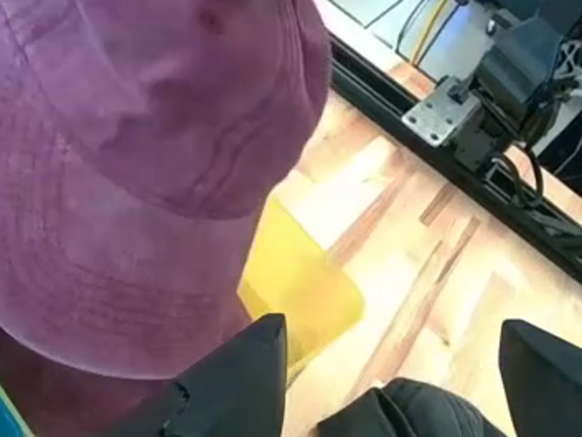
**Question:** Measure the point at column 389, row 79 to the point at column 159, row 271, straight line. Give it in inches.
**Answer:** approximately 19.2 in

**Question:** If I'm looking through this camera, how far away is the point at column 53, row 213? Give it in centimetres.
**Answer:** approximately 20.7 cm

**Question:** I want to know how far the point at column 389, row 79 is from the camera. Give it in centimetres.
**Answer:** approximately 63.3 cm

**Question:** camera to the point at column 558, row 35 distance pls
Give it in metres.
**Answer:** approximately 0.443 m

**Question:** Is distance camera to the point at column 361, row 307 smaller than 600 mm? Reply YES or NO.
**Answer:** YES

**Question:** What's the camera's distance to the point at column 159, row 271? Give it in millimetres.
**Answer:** approximately 215 mm

